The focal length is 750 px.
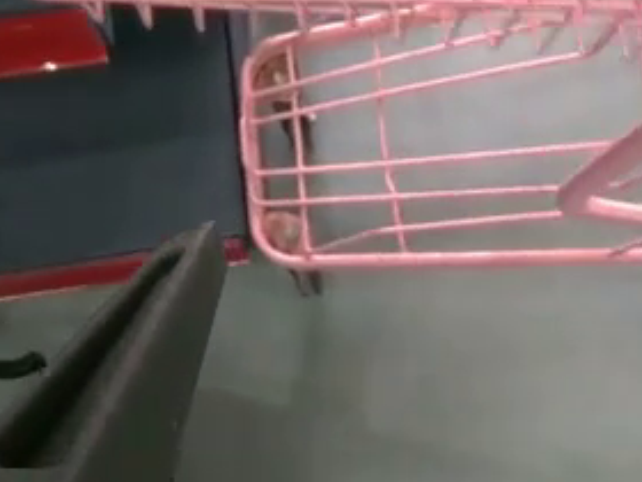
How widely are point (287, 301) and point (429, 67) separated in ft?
1.195

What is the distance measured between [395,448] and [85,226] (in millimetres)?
455

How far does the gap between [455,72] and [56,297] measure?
23.22 inches

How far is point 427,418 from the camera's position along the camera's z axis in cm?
92.8

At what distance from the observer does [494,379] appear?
0.924 metres

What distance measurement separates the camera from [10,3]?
53.9 cm

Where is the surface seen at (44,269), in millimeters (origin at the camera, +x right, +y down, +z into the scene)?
(-315, 36, 947)

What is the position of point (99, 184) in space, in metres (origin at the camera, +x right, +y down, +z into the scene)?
(-0.253, -0.064, 0.949)

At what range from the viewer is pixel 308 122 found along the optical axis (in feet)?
3.304

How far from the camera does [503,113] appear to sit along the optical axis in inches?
38.72

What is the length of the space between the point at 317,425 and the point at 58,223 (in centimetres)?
38.8

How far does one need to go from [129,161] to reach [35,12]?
415 millimetres

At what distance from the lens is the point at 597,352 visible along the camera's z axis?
0.911 m

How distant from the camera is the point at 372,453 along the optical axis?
931 mm

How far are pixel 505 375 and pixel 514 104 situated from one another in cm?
35.8

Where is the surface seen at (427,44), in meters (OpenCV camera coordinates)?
(0.148, -0.267, 1.033)

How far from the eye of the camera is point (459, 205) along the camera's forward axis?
3.157ft

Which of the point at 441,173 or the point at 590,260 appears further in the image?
the point at 441,173

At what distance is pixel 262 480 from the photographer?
3.099 feet

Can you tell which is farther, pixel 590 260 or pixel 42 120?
pixel 42 120
